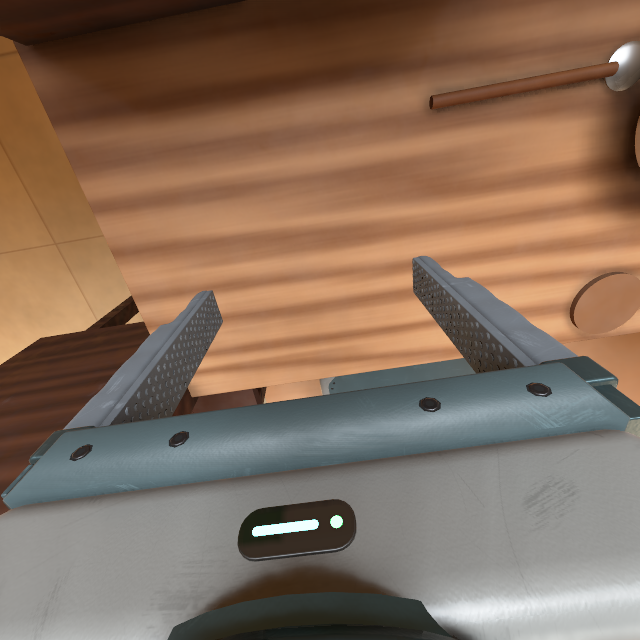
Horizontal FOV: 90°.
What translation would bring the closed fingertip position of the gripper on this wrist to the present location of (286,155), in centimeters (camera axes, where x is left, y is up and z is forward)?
(3.3, 16.1, 13.8)

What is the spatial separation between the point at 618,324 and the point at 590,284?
0.280 feet

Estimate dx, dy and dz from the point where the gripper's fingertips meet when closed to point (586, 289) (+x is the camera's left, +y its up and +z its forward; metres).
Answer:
(-0.358, 0.021, 0.212)

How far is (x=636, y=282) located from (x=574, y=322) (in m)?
0.085

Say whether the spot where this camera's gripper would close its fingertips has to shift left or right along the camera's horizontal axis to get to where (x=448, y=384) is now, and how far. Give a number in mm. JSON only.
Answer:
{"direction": "right", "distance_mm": 35}

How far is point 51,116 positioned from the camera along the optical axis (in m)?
0.323

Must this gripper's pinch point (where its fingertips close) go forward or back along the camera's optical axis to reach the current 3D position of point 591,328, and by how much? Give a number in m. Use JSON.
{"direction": "forward", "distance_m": 0.239}

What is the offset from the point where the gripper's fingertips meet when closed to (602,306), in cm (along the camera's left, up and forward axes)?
(-38.9, -0.1, 22.3)

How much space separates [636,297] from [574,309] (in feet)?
0.264

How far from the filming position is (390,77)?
0.316 metres

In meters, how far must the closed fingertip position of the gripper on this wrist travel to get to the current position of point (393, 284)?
0.234

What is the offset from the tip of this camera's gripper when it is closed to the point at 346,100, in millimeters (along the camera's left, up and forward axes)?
(-31, 206, 116)

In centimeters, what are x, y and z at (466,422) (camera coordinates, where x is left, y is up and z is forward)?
(-3.0, -2.1, 6.5)

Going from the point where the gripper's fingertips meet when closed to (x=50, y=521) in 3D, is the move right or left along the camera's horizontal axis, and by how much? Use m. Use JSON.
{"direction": "left", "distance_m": 0.046}

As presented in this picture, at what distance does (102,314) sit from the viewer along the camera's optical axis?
121.1 cm

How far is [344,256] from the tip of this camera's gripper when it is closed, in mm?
203

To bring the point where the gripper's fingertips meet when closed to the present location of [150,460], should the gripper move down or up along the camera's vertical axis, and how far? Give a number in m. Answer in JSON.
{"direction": "down", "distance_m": 0.050}

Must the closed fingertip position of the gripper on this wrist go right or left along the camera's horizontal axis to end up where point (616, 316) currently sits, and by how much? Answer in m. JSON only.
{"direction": "right", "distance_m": 0.416}

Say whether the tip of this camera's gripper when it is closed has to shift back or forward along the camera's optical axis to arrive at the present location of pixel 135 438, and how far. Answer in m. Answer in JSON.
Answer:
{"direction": "back", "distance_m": 0.131}

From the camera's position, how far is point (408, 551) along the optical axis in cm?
4.5
